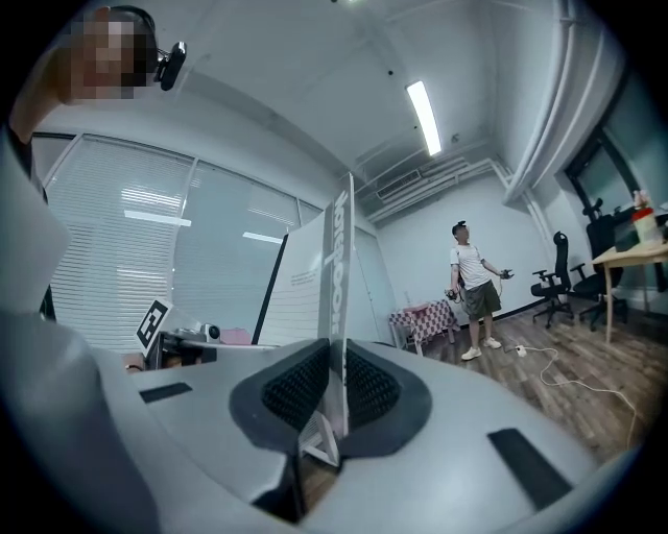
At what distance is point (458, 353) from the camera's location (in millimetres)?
1585

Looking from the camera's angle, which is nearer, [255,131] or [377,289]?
[255,131]

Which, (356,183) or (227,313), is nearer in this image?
(227,313)

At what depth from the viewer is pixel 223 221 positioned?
1007 mm

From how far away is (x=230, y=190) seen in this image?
111.3 centimetres

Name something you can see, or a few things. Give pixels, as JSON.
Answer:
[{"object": "notebook", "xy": [336, 282]}]

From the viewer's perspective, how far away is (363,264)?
2.475 meters

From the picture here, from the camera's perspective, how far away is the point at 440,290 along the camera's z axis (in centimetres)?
257.9

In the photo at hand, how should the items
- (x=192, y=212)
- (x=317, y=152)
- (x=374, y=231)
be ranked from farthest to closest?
(x=374, y=231)
(x=317, y=152)
(x=192, y=212)

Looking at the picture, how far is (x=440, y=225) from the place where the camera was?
2.726 metres

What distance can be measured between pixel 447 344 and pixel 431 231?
2.099 meters

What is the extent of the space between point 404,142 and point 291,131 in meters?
1.883

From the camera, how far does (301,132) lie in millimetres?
1859

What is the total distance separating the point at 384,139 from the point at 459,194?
1.847 m

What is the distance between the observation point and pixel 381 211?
123.14 inches

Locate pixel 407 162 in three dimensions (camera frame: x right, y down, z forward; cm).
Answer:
(141.9, -198.5, 259.5)

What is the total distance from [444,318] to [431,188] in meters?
2.371

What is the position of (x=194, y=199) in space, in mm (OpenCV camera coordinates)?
(-1000, -460, 859)
